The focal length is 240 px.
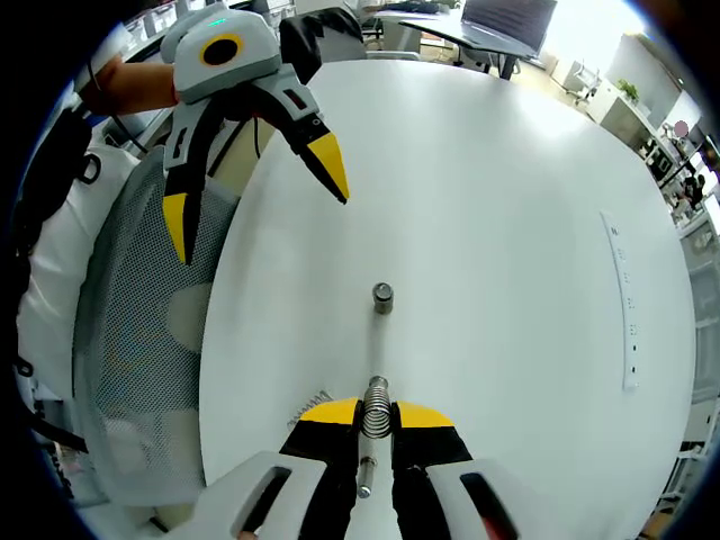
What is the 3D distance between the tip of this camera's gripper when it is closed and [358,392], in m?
0.090

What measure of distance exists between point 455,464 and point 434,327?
0.169 m

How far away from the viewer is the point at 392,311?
0.226 metres

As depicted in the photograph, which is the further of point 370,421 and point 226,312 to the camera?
point 226,312

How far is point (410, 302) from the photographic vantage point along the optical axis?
0.228 m

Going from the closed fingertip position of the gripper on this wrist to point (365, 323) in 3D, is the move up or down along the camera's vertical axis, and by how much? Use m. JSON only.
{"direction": "up", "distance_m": 0.028}

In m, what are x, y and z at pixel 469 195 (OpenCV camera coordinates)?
(0.122, -0.114, 0.260)

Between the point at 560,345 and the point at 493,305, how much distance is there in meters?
0.105

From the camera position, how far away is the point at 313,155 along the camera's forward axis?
139 mm

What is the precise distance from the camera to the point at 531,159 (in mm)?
281

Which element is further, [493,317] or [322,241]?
[322,241]

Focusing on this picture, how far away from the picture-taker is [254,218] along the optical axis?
26.5cm

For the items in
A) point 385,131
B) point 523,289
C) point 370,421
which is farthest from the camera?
point 385,131

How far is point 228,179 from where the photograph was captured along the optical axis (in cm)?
127.0

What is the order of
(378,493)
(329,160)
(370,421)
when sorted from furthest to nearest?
1. (378,493)
2. (329,160)
3. (370,421)

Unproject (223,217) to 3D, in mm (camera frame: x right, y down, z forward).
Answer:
(-200, -95, 270)

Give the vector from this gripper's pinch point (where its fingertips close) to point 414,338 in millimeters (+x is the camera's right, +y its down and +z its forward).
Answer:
(37, -15, 93)

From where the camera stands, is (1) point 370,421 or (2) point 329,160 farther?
(2) point 329,160

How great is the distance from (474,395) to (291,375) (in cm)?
17.8

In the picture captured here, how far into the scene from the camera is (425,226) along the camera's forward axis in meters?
0.250

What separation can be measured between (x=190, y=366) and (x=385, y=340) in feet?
0.819

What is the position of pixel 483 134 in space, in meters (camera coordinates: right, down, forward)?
(0.181, -0.248, 0.296)

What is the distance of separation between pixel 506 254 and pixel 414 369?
16.2 cm

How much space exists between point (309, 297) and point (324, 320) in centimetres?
2.8

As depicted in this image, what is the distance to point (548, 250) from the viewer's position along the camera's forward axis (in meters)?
0.237

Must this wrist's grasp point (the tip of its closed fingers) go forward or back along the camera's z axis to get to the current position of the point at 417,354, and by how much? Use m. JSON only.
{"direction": "forward", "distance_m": 0.088}

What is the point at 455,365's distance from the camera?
209mm
